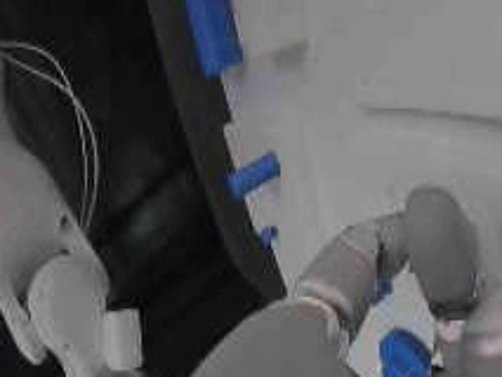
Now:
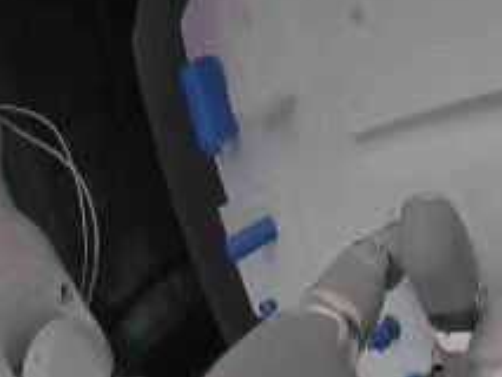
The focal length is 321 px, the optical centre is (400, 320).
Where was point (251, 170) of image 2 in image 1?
[256, 103]
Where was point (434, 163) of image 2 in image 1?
[441, 154]
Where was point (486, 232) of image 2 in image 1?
[483, 233]
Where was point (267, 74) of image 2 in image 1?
[276, 16]
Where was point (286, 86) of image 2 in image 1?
[295, 33]
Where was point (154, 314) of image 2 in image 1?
[156, 215]
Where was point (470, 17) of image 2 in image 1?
[493, 19]
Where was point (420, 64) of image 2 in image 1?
[435, 53]
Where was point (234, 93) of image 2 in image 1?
[242, 26]
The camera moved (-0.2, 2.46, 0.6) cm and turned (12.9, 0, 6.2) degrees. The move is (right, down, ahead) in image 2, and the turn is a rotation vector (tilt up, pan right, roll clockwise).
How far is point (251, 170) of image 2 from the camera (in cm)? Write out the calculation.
Match in image 1: (256, 103)
Lens distortion: too large to triangulate
Depth by eye ≈ 22.5 cm
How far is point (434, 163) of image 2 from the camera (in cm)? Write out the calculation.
Match in image 1: (441, 154)
Lens distortion: too large to triangulate
Depth by eye ≈ 12.4 cm
